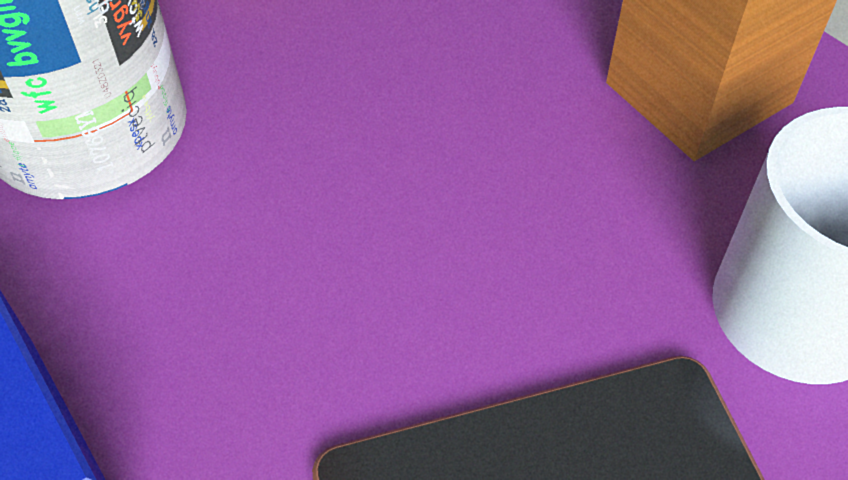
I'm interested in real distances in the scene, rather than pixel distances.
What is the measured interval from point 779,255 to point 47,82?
262 millimetres

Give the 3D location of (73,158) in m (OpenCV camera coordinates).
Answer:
(-0.138, -0.032, 0.392)

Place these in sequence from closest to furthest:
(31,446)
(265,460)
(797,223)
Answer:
1. (31,446)
2. (797,223)
3. (265,460)

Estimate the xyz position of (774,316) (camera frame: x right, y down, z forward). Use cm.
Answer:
(12.2, 2.7, 34.7)

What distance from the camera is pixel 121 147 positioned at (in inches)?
15.69

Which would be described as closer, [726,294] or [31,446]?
[31,446]

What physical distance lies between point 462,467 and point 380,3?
0.25 meters

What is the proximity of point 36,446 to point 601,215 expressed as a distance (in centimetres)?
23.4

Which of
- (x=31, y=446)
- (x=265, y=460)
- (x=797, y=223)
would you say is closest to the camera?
(x=31, y=446)

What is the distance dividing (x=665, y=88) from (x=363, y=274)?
0.492 feet

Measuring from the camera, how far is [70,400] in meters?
0.36

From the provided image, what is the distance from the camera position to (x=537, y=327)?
38.1cm

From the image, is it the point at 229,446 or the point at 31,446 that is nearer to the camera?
the point at 31,446

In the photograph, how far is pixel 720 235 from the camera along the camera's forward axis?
16.02 inches

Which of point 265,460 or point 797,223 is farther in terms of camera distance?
point 265,460

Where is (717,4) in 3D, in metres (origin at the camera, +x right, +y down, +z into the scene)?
(0.109, -0.088, 0.371)

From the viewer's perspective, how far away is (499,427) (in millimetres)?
347

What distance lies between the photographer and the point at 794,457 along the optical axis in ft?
1.15

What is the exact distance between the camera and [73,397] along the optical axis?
363 mm

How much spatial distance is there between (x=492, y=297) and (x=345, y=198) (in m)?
0.08

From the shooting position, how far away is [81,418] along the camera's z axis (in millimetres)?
358

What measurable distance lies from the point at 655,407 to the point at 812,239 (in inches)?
3.23

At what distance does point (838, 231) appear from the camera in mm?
389
